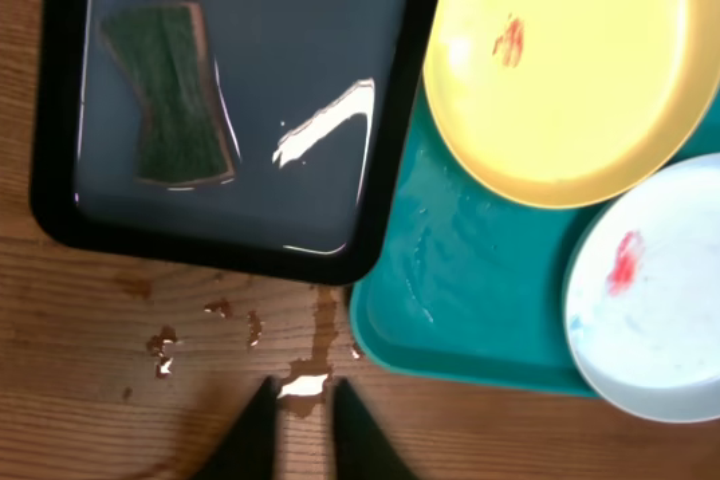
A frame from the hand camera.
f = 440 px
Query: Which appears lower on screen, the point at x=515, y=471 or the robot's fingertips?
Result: the point at x=515, y=471
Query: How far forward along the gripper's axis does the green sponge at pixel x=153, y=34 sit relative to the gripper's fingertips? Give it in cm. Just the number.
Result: 16.7
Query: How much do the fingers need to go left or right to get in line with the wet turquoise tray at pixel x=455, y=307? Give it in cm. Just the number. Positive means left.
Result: -10.3
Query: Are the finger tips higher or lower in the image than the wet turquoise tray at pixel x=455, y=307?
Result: lower
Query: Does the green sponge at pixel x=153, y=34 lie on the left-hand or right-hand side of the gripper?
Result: left
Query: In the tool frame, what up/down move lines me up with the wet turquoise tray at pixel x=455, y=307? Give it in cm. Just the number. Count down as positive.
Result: 10.0
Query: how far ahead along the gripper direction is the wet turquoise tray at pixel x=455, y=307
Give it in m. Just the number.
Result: 0.179
